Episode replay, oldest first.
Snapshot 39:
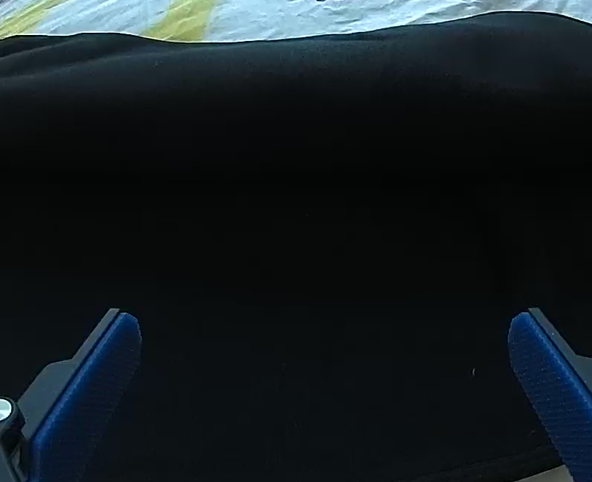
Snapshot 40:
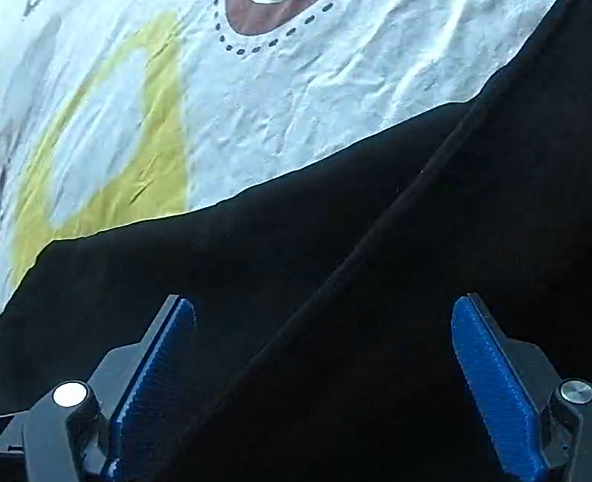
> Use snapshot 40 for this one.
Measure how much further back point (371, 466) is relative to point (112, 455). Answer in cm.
about 8.1 cm
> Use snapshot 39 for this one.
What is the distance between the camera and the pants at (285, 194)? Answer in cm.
about 17.3 cm
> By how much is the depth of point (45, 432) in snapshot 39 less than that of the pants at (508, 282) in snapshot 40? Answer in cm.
6.1 cm
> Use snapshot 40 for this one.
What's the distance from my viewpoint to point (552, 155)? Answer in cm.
about 12.2 cm
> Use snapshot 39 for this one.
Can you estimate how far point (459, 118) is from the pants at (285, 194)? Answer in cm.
about 7.0 cm
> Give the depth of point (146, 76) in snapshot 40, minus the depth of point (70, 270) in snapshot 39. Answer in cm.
12.4 cm
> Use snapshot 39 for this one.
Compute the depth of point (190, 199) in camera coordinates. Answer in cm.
about 17.8 cm
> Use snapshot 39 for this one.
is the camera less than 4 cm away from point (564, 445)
no
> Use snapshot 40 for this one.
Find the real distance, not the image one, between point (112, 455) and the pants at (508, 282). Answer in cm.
about 11.6 cm
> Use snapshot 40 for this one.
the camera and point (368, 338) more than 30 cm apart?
no
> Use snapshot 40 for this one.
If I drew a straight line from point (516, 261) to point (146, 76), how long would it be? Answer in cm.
about 27.2 cm
